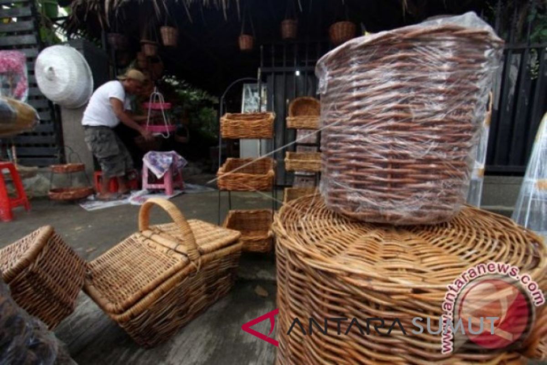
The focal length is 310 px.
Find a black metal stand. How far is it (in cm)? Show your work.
Pixel: (260, 141)
Edge pixels: (219, 224), (240, 79)
Size in pixels = sqrt((240 - 219)^2 + (224 - 79)^2) = 147 px
True size ≈ 88.0 cm
Distance = focal length * true size / size in pixels = 310 * 88.0 / 147 = 185.6 cm
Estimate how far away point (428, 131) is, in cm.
62.6
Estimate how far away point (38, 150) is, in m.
2.523
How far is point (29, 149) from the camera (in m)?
2.523
